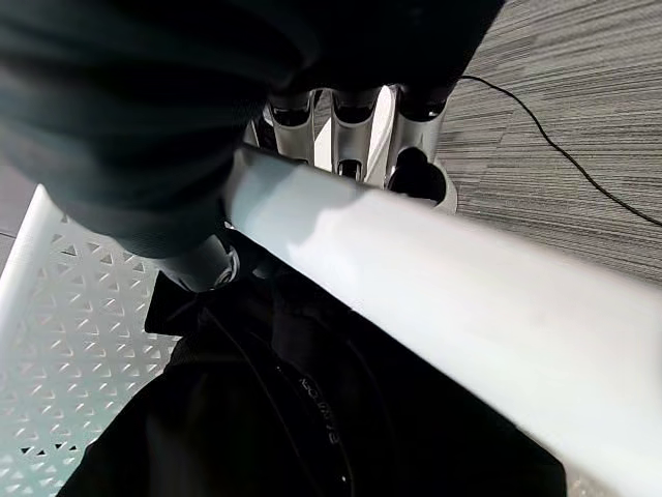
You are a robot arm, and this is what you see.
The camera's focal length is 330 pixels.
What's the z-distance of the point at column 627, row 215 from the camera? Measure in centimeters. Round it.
61
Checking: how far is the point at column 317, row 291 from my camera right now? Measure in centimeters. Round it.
12
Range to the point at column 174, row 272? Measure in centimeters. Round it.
10
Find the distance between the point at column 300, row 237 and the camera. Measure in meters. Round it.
0.08
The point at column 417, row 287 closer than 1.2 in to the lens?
no
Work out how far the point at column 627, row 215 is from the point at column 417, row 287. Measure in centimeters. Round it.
79
